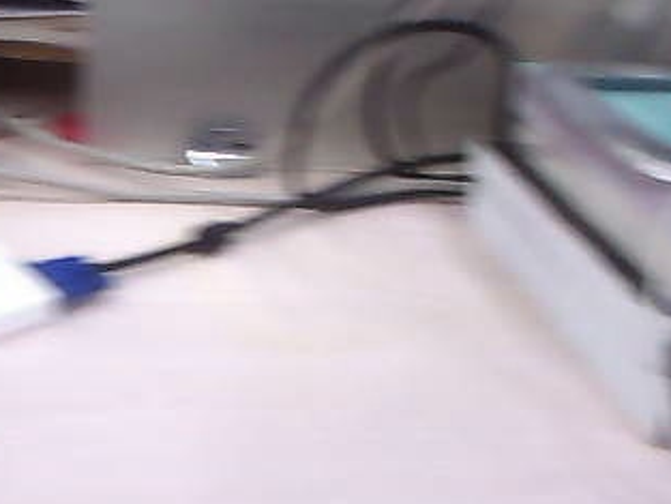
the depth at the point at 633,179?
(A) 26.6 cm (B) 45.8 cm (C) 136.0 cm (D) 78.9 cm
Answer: (B)
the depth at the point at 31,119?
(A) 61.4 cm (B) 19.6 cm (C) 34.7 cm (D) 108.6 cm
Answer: (A)
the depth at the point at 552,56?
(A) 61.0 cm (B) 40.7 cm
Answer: (A)
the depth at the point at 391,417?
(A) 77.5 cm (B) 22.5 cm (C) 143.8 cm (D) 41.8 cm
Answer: (D)
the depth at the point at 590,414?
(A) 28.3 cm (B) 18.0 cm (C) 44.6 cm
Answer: (C)
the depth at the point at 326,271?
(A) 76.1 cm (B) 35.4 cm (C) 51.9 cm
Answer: (C)
